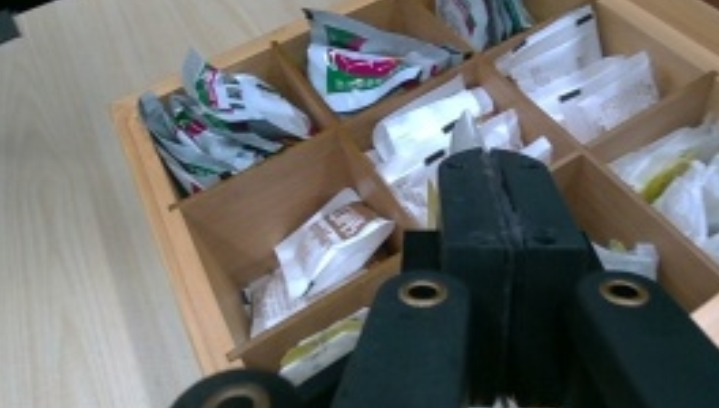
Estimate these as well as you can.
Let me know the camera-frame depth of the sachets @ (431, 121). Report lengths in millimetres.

249

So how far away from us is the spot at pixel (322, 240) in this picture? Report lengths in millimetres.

236

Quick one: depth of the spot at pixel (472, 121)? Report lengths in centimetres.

24.7

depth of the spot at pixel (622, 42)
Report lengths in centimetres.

25.6

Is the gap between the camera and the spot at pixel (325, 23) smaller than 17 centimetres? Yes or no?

no

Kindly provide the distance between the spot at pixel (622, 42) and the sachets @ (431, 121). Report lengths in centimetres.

9.8

